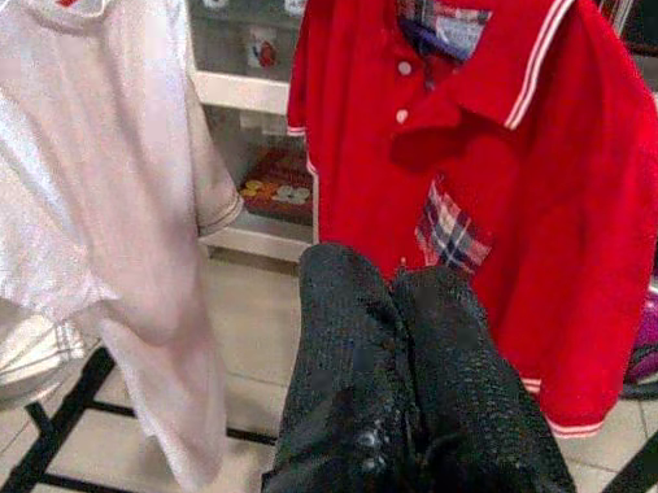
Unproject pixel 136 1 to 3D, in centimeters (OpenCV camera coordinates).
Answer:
(-18.0, -22.9, 49.0)

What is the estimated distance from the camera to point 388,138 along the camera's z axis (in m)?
0.465

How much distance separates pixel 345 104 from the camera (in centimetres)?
48.4

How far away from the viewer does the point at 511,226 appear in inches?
15.10

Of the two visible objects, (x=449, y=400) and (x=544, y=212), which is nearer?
(x=449, y=400)

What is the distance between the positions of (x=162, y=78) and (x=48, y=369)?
31.5cm

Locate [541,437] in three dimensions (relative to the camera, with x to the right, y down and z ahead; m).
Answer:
(0.025, 0.022, 0.060)

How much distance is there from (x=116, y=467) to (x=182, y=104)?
2.153ft

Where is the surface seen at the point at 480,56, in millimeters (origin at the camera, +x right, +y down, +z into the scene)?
(102, -128, 344)

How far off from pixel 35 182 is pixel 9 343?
227mm

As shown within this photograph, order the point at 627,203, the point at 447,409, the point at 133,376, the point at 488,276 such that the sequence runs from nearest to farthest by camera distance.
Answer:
the point at 447,409
the point at 627,203
the point at 488,276
the point at 133,376

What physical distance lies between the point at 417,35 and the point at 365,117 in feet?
0.291

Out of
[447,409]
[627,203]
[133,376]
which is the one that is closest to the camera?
[447,409]

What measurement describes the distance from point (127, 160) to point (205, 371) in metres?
0.345

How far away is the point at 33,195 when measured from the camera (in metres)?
0.382

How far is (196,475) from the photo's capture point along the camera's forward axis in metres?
0.776

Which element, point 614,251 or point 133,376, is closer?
point 614,251

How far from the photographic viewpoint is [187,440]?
2.359ft

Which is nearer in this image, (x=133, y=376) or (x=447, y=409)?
(x=447, y=409)

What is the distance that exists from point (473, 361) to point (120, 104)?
0.481 meters

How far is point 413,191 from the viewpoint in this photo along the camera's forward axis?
473mm

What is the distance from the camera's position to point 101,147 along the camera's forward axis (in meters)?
0.461

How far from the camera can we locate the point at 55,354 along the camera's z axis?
0.538m
